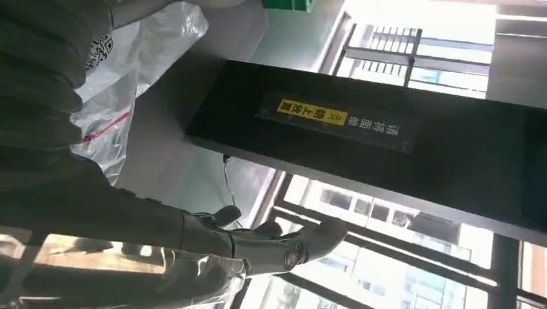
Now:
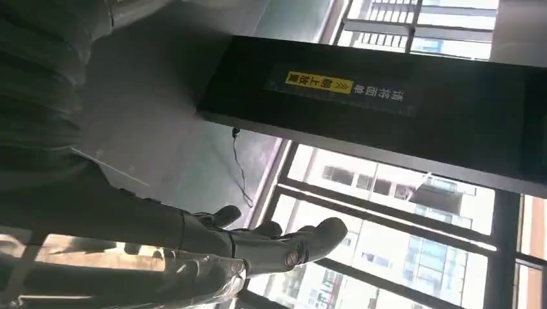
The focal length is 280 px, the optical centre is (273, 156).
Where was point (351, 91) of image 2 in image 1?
[344, 123]
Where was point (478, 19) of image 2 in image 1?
[476, 53]
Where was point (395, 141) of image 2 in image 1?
[389, 178]
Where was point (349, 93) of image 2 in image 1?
[342, 124]
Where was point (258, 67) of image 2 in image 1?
[252, 93]
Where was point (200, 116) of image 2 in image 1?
[189, 140]
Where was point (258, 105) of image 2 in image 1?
[249, 132]
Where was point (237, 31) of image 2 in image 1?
[233, 56]
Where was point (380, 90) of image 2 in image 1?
[374, 123]
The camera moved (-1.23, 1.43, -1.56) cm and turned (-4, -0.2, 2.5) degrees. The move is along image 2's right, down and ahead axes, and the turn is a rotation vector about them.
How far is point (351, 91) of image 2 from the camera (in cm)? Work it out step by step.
Same point in image 1: (344, 123)
Lens distortion: small
With the camera's turn undone = (344, 123) rotated by (4, 0.2, -2.5) degrees = (344, 100)
Parallax in y = 100 - 91 = 9 px, too small to triangulate
Depth by eye ≈ 35.2 cm
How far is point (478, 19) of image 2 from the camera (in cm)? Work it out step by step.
Same point in image 1: (476, 53)
Lens distortion: small
With the camera's turn undone = (476, 53) rotated by (4, 0.2, -2.5) degrees = (478, 21)
Parallax in y = 21 - 19 = 2 px, too small to triangulate
Depth by eye ≈ 246.8 cm
